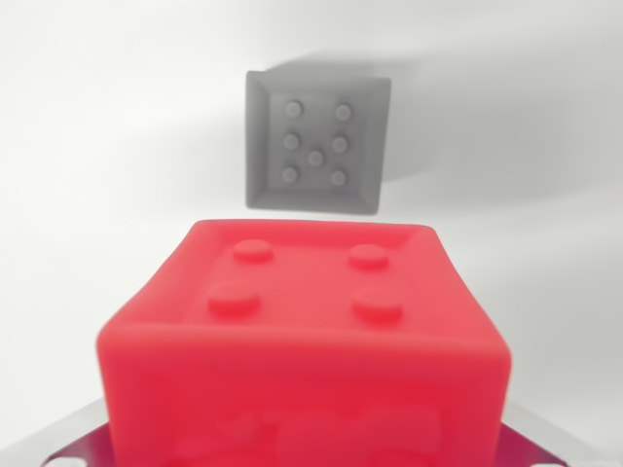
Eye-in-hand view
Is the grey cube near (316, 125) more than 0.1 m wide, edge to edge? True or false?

false

